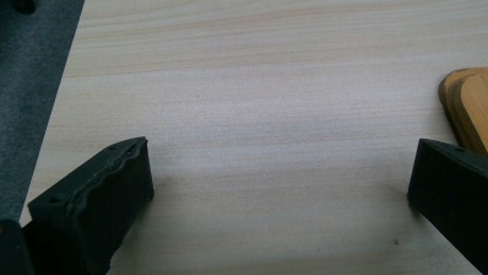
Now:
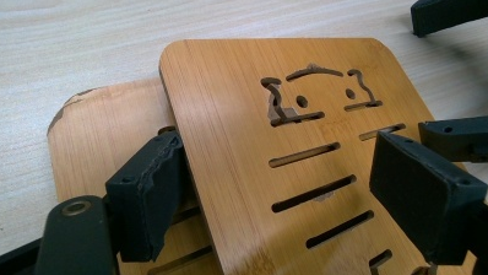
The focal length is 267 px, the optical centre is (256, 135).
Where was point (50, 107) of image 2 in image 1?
[423, 80]
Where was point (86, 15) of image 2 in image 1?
[430, 4]
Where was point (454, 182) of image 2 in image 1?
on the gripper
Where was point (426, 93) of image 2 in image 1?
out of view
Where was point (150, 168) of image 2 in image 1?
on the gripper
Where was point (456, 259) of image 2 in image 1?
on the gripper
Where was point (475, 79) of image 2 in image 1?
out of view
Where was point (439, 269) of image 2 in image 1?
out of view
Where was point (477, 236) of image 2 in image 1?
on the gripper
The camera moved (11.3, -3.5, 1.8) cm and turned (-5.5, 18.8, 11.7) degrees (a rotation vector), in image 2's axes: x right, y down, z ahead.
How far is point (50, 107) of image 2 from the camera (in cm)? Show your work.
Same point in image 1: (423, 80)
Lens distortion: small
Corrected for the turn = (423, 80) rotated by (5.5, -18.8, -11.7) degrees = (307, 40)
Disparity in x = 307 - 50 = 257 px
Pixels from centre = 307 - 256 = 51 px
Depth = (focal length · move right - pixels from centre · move ahead) / disparity = (267 · 11.3 - 51 · 1.8) / 257 = (3017.1 - 91.8) / 257 = 2925.3 / 257 = 11.4 cm
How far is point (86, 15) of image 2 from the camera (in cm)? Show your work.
Same point in image 1: (430, 4)
Lens distortion: small
Corrected for the turn = (430, 4) rotated by (5.5, -18.8, -11.7) degrees = (302, -32)
Disparity in x = 302 - 86 = 216 px
Pixels from centre = 302 - 256 = 46 px
Depth = (focal length · move right - pixels from centre · move ahead) / disparity = (267 · 11.3 - 46 · 1.8) / 216 = (3017.1 - 82.8) / 216 = 2934.3 / 216 = 13.6 cm
